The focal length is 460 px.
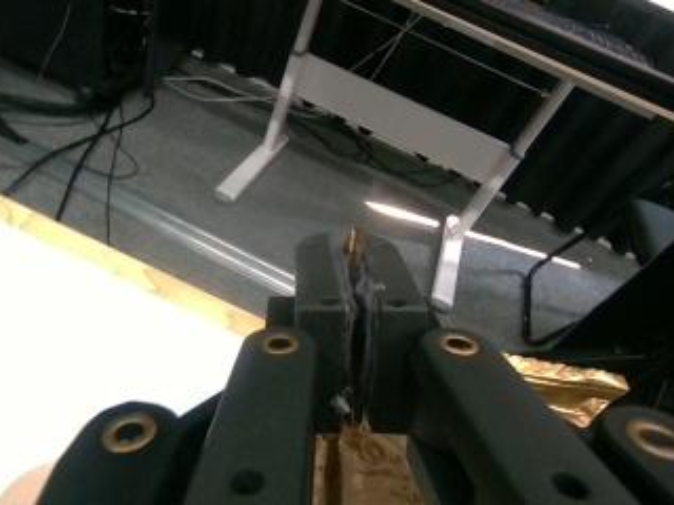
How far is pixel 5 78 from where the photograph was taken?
1388 mm

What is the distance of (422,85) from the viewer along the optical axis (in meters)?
1.746

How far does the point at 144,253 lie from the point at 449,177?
54.50 inches

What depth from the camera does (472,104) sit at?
177.3cm

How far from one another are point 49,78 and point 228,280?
39.97 inches

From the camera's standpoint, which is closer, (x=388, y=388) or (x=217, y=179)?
(x=388, y=388)

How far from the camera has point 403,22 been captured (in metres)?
1.623

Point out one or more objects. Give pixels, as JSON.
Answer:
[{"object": "brown-gold packet", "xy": [578, 386]}]

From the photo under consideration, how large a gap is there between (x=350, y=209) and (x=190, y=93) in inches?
31.94

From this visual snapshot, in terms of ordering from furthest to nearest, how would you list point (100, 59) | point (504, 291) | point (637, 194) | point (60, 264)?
point (637, 194), point (504, 291), point (100, 59), point (60, 264)

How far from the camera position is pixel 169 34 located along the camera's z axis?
5.066 feet

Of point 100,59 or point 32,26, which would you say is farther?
point 100,59

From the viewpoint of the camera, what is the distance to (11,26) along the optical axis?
3.672ft

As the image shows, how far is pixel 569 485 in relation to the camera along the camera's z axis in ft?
0.167

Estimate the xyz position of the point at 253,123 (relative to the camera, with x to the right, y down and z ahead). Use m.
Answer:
(-0.336, -0.517, 1.801)

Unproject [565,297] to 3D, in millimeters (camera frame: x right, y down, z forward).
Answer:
(810, 162, 1711)

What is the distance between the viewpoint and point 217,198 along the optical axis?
1.399m

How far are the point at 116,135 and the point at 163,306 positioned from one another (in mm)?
1324
